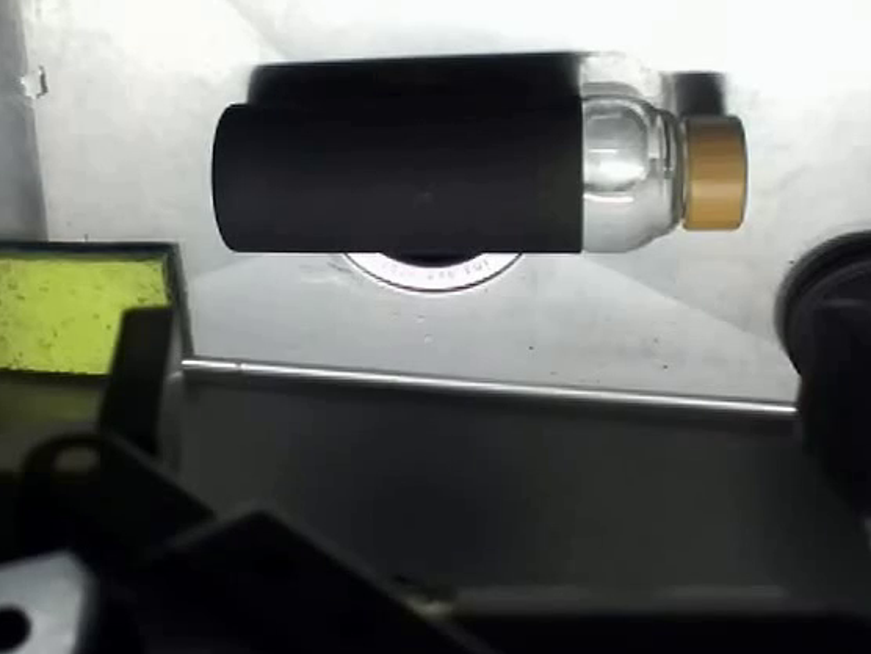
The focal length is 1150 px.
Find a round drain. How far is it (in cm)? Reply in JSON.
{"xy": [437, 276], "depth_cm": 61.1}
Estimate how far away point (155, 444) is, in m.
0.127
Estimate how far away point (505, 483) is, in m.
0.586
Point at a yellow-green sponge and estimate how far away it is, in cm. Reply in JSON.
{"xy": [65, 311], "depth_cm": 66.1}
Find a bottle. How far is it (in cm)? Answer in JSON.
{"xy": [401, 179], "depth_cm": 51.4}
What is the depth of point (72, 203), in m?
0.635
